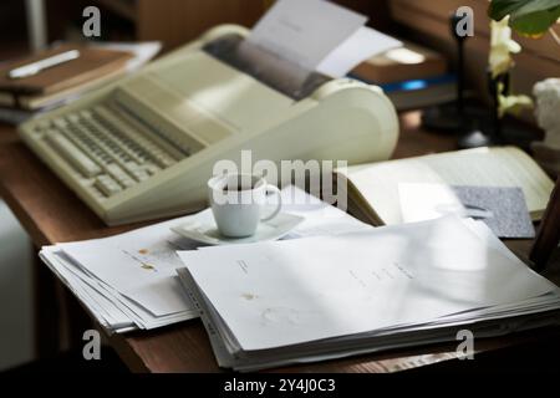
Operator: Give an estimate of the distance between the white coffee cup @ (240, 203) and the white saucer @ (215, 238). I need it in m.
Robot: 0.05 m.
Operator: How far away from the viewer does the open book @ (443, 169) sit? I need it in m.
Robot: 1.61 m.
Operator: Tell me if the white coffee cup @ (240, 203) is farther away than the point at (87, 77). (Y/N)
Robot: N.
Operator: Report the depth value at the white saucer @ (215, 238). I need it in m.
Robot: 1.49 m.
Operator: Check whether the point at (108, 282) lies at a greater depth than the beige plastic casing @ (233, 126). (Y/N)
Robot: N.
Operator: Let me know the depth of the point at (210, 124). I need it in m.
Robot: 1.67 m.
